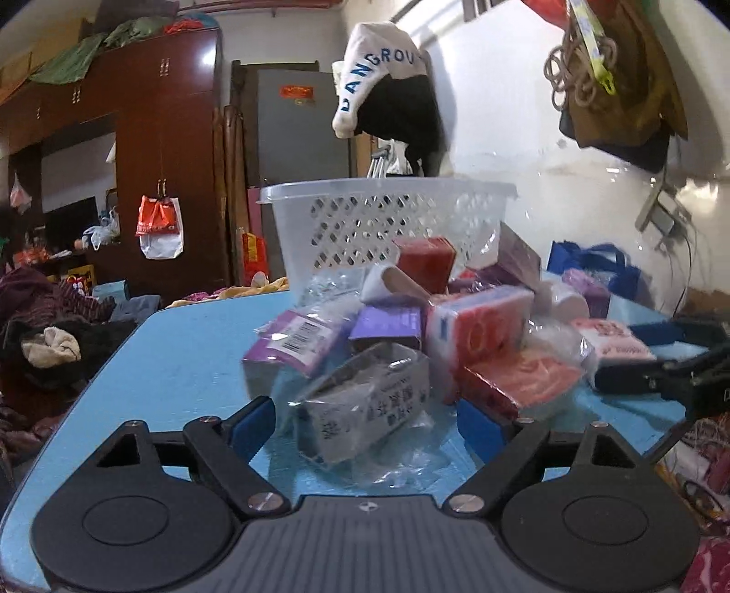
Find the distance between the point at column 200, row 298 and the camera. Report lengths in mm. 1251 millimeters or so.
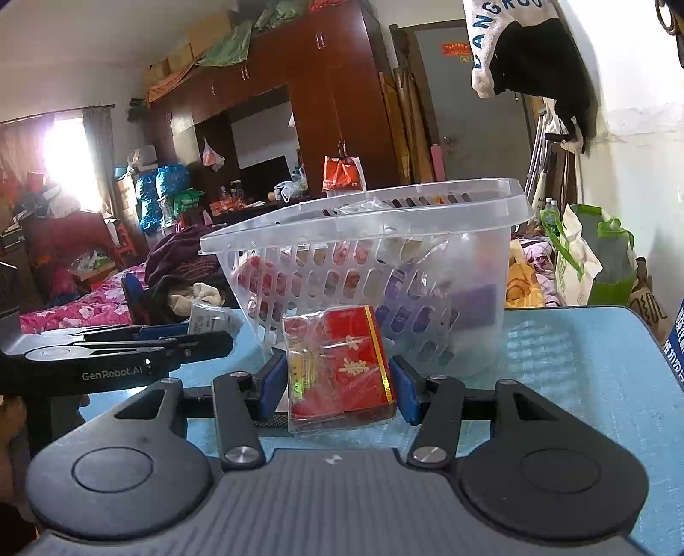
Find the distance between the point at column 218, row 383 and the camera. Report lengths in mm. 89 millimeters or so.
